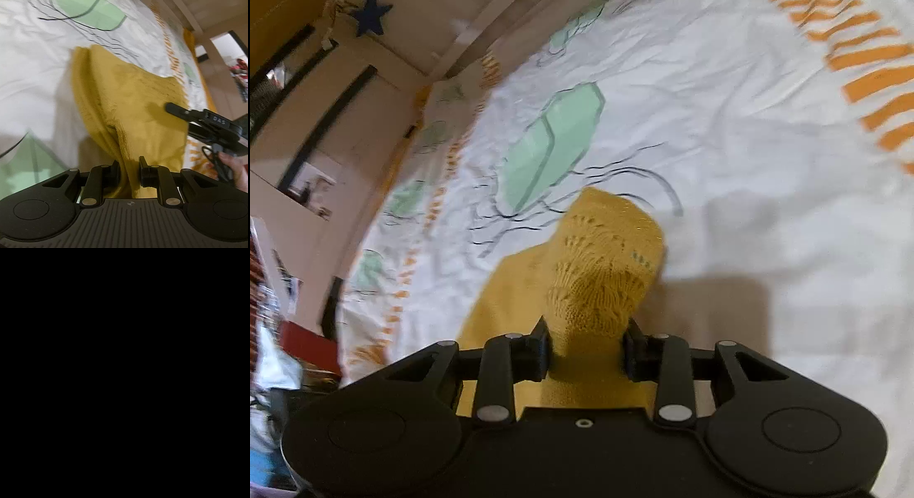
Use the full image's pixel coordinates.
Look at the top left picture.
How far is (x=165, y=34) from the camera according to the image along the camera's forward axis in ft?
1.947

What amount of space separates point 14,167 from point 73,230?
8.9 centimetres

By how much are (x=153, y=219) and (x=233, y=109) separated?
3.166 feet

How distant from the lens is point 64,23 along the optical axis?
0.597 feet

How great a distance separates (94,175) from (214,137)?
196 mm

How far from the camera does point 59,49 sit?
16.1 centimetres

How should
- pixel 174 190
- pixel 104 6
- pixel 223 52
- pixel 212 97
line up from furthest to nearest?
pixel 223 52
pixel 212 97
pixel 104 6
pixel 174 190

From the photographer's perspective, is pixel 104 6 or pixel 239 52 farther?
pixel 239 52

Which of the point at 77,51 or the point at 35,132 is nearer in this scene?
the point at 35,132

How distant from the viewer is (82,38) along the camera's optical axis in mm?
203

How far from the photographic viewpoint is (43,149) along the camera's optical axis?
0.116m

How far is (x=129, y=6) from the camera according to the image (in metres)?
0.398

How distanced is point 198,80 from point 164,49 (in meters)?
0.340

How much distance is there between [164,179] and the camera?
3.17 inches

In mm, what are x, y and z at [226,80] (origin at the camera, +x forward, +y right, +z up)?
(769, 714, 316)

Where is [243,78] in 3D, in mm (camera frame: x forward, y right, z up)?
(995, 1201, 477)

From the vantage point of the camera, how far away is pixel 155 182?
0.100m

